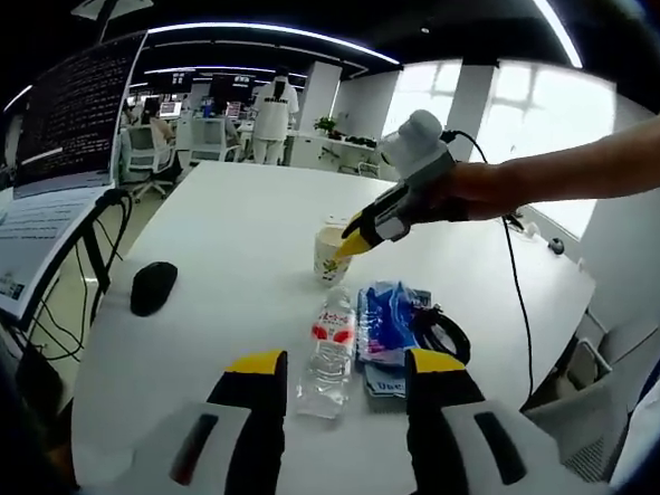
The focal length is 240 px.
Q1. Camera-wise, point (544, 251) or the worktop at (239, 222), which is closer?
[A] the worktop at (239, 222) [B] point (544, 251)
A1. A

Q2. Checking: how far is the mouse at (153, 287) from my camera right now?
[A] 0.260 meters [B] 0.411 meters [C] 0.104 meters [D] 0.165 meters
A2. A

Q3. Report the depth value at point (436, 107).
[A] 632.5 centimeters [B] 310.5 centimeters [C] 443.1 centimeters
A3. B

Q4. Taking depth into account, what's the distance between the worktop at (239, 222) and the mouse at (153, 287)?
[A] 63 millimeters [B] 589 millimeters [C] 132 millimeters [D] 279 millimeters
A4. D

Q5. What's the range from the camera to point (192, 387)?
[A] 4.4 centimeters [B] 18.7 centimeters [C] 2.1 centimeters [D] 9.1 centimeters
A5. B

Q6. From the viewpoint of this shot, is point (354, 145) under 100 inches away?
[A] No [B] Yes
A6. A

